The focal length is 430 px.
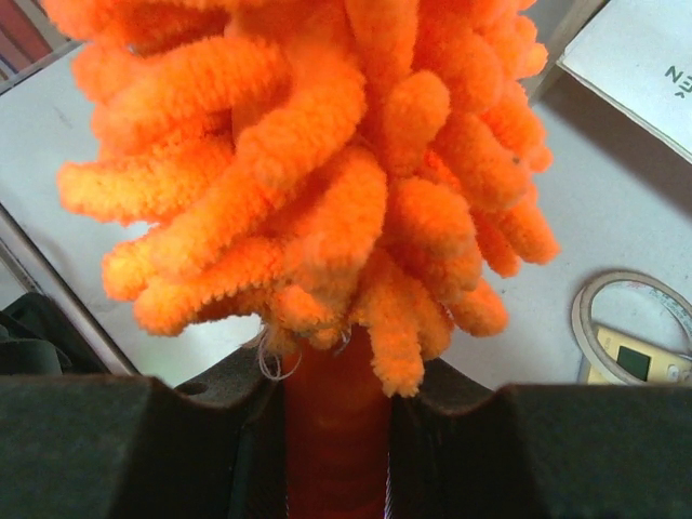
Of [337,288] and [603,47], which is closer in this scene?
[337,288]

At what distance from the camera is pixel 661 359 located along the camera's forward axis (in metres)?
0.29

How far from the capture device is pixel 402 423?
0.08 m

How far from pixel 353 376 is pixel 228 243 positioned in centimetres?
3.9

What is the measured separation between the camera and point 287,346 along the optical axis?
8.5 centimetres

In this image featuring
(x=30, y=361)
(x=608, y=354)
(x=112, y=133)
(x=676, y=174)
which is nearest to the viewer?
(x=112, y=133)

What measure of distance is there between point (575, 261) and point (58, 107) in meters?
0.42

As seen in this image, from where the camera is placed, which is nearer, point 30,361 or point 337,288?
point 337,288

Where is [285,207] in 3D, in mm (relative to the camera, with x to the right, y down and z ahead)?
(-9, -9, 66)

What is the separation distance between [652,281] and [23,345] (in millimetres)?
386

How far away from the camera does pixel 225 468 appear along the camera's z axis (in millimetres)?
54

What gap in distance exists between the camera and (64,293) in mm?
297

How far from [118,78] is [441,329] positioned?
6.6 centimetres

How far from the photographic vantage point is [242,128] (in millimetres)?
65

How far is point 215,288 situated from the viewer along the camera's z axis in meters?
0.07

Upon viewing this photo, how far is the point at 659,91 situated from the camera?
0.671 ft

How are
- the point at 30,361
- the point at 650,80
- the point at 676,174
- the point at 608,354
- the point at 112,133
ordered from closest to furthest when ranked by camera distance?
the point at 112,133 → the point at 30,361 → the point at 650,80 → the point at 608,354 → the point at 676,174

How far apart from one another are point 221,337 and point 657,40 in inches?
11.89

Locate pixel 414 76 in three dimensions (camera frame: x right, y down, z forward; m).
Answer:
(0.010, -0.027, 0.061)

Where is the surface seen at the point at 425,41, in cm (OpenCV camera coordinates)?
(1.2, -3.3, 6.4)

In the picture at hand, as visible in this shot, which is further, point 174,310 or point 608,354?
point 608,354

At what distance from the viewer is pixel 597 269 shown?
1.058ft

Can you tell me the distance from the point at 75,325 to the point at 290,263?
28.9 centimetres
